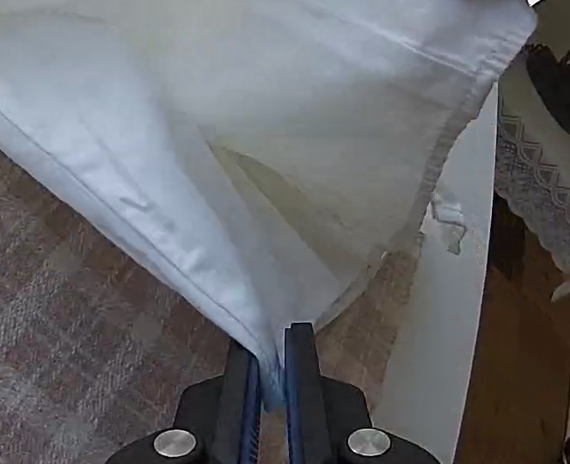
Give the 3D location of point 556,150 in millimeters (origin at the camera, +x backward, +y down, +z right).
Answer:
(-1100, -181, 632)

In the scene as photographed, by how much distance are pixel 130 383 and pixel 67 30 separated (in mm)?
118

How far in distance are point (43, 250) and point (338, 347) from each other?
135 mm

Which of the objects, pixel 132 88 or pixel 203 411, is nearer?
pixel 203 411

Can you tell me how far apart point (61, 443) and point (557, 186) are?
1.210 metres

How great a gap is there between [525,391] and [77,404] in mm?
1380

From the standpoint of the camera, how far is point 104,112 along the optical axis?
0.149 metres

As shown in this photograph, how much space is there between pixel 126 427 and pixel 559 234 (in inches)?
51.14

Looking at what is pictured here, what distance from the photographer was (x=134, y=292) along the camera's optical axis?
0.602 feet

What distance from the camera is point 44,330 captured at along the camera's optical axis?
0.514 feet

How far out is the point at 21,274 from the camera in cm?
15.9

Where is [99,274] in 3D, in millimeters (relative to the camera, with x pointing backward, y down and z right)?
(-177, 15, -65)

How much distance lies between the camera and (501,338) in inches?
50.41

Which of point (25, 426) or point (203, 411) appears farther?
point (25, 426)

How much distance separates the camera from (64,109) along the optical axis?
14.8 centimetres

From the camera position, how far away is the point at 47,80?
0.149 meters

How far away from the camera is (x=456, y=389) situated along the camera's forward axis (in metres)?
0.282

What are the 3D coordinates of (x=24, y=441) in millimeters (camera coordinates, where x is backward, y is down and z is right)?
(-139, 65, -79)

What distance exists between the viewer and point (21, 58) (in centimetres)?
14.9

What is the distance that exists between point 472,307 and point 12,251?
26.6 cm
